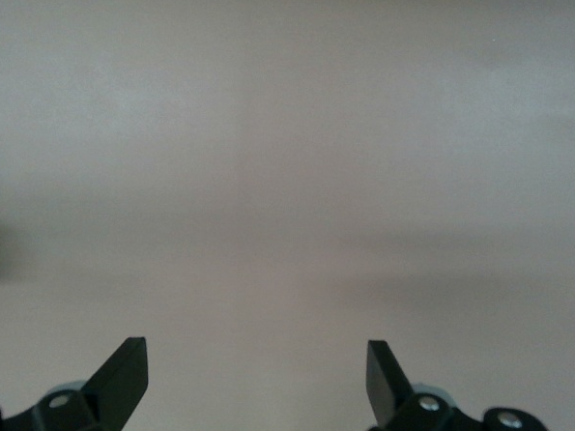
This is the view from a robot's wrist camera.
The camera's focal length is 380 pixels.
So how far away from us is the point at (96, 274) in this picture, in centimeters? 57.1
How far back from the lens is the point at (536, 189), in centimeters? 56.6
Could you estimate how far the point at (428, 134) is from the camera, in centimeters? 54.7
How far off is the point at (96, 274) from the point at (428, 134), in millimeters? 544
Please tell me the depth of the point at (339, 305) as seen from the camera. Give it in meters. 0.589
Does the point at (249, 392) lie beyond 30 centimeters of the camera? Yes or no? Yes.
